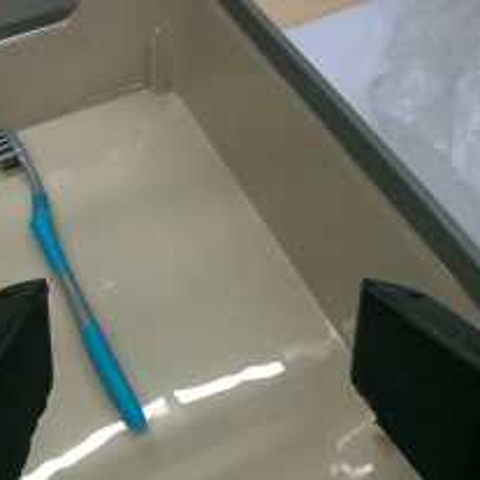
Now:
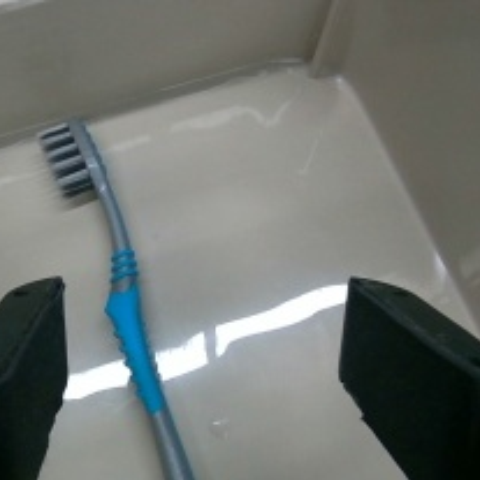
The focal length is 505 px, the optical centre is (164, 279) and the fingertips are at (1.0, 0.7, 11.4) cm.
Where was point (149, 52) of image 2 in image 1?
[48, 82]
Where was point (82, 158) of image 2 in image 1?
[11, 146]
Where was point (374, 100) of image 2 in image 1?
[190, 102]
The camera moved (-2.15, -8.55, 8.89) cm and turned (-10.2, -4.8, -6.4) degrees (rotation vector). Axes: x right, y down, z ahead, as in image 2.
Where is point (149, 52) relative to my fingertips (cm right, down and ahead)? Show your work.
Match in image 1: (48, 82)
Lens distortion: small
With the camera's turn undone = (48, 82) rotated by (10.2, 4.8, 6.4) degrees = (113, -37)
Shift in y = -37 - 52 = -89 px
Pixels from centre = -37 - 279 = -316 px
Depth = (focal length × move down - pixels from centre × move ahead) / shift = (505 × (-8.55) - (-316) × 8.89) / (-89) = (-4317.75 - (-2809.24)) / (-89) = -1508.51 / (-89) = 16.9 cm
Right of the camera = (x - centre x) × depth / focal length = (149 - 164) × 16.9 / 505 = -0.5 cm
Down from the camera = (y - centre y) × depth / focal length = (52 - 279) × 16.9 / 505 = -7.6 cm
Offset = (right, down, depth) - fingertips = (-0.5, -7.6, 16.9) - (1.0, 0.7, 11.4) = (-1.5, -8.3, 5.5) cm
Would closing now pinch that exact spot? no
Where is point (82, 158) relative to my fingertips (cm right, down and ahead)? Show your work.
Match in image 1: (11, 146)
Lens distortion: small
With the camera's turn undone = (11, 146) rotated by (10.2, 4.8, 6.4) degrees = (69, 33)
Shift in y = 33 - 158 = -125 px
Pixels from centre = 33 - 279 = -246 px
Depth = (focal length × move down - pixels from centre × move ahead) / shift = (505 × (-8.55) - (-246) × 8.89) / (-125) = (-4317.75 - (-2186.94)) / (-125) = -2130.81 / (-125) = 17.0 cm
Right of the camera = (x - centre x) × depth / focal length = (82 - 164) × 17.0 / 505 = -2.8 cm
Down from the camera = (y - centre y) × depth / focal length = (158 - 279) × 17.0 / 505 = -4.1 cm
Offset = (right, down, depth) - fingertips = (-2.8, -4.1, 17.0) - (1.0, 0.7, 11.4) = (-3.8, -4.8, 5.6) cm
Would closing now pinch that exact spot? no
